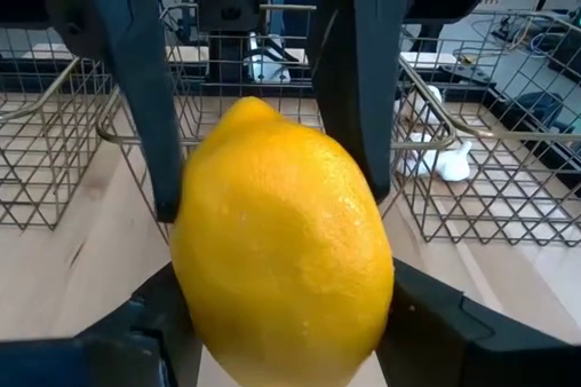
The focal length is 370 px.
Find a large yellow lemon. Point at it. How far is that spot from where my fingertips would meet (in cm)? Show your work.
Where the fingertips would meet: pixel (283, 268), depth ≈ 10.9 cm
Large yellow lemon: pixel (281, 253), depth ≈ 7.1 cm
Forward = object depth - fingertip depth = 7.1 - 10.9 = -3.8 cm
Right of the fingertips ≈ -0.4 cm
Down from the fingertips ≈ -0.9 cm
Total distance = √(forward² + right² + down²) = √((-3.8)² + (-0.4)² + (-0.9)²) = 3.9 cm
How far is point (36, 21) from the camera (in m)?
0.122
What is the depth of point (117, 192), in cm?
36.5
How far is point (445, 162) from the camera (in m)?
0.383
